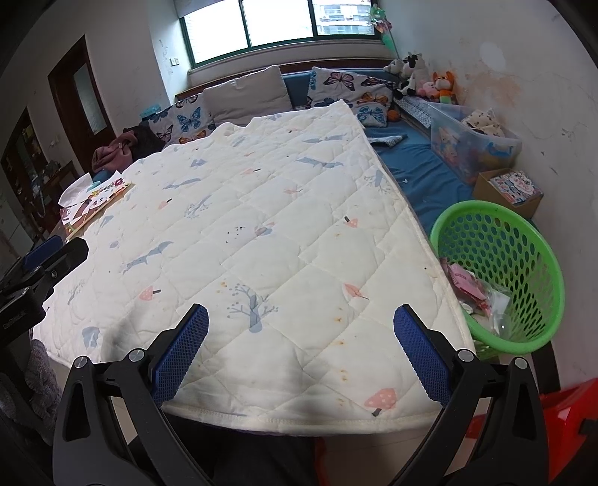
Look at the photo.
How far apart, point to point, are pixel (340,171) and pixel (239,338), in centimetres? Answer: 29 cm
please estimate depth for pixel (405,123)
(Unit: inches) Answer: 50 in
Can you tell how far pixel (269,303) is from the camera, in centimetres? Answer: 22 cm
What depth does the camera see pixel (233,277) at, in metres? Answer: 0.24 m
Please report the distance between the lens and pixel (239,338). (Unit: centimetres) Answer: 19 cm
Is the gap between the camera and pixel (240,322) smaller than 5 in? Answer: No
